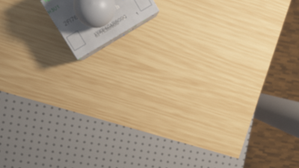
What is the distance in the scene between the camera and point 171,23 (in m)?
0.538

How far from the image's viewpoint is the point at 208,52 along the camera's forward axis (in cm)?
54.5

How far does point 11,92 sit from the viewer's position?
53.1 cm

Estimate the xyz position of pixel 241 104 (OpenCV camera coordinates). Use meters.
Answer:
(0.164, 0.036, 0.554)

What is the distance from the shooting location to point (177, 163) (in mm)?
555

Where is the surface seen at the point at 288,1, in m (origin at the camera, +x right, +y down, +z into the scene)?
(0.244, -0.144, 0.546)

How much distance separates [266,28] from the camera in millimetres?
547

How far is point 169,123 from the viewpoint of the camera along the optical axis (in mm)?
549

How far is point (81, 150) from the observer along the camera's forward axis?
1.785 feet

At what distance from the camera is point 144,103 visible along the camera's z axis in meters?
0.544

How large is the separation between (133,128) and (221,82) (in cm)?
17.2

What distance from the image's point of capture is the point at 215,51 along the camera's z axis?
54.5 cm

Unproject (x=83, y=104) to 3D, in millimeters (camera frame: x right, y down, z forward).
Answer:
(-111, 35, 539)
